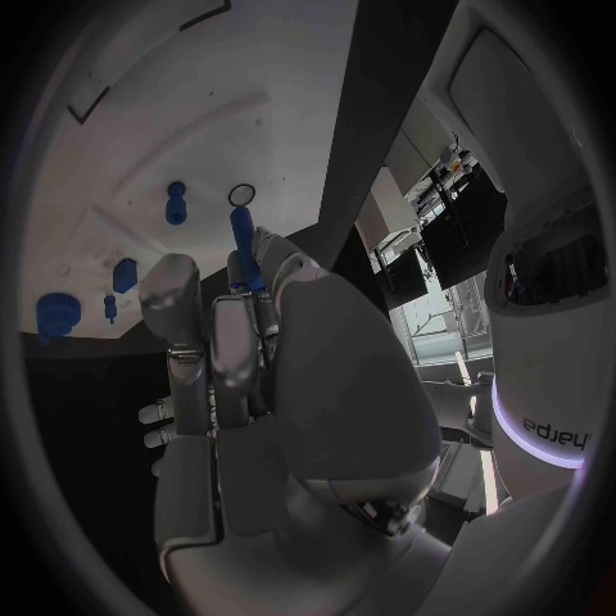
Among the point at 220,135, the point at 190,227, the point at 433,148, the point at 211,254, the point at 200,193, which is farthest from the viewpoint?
the point at 433,148

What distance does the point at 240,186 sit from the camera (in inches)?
4.58

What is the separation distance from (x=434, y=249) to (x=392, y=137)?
1.08 m

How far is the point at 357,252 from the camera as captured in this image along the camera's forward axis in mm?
1478

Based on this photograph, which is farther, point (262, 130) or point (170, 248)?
point (170, 248)

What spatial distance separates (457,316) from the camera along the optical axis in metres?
2.52

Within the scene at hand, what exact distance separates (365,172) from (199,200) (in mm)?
182

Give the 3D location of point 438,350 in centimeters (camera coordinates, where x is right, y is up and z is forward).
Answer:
(312.1, -82.8, 326.0)

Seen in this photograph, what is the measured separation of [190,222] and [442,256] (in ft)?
4.03

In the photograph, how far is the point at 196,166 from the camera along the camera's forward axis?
0.271 ft

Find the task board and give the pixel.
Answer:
[154, 116]

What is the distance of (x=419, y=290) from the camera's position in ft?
4.34

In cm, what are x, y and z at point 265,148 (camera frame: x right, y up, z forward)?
(-2.6, 8.6, 9.8)

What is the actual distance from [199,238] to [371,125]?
0.593 ft

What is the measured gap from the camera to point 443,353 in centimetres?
312.1

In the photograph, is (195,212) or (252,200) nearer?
(195,212)

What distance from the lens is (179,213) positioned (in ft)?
0.27

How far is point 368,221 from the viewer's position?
1419 millimetres
